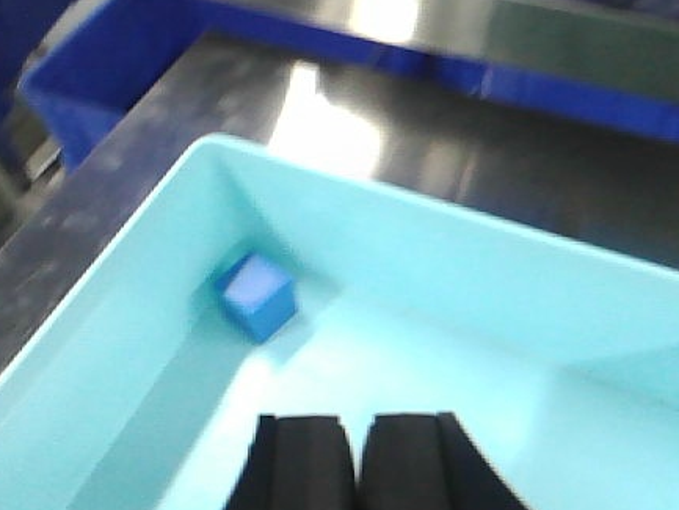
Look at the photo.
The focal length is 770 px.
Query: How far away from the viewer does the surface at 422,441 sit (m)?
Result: 0.10 metres
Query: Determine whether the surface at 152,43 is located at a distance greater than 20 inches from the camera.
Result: Yes
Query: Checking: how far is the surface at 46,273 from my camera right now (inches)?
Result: 20 inches
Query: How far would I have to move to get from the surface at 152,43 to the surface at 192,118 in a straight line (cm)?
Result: 65 centimetres
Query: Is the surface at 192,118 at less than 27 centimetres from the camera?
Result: No
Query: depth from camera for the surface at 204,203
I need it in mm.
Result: 453 millimetres
